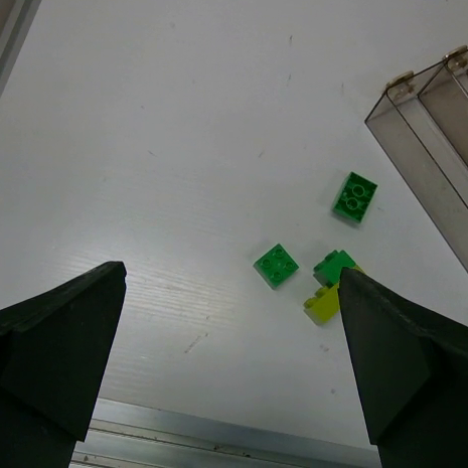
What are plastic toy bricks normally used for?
Building things in play

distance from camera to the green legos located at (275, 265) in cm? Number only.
38.4

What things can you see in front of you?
I can see some green and yellow-green toy bricks, a clear-sided container, a white surface with metal edging, and my black gripper fingers.

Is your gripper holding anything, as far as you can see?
No, there is nothing held between my two black fingers.

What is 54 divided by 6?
Nine

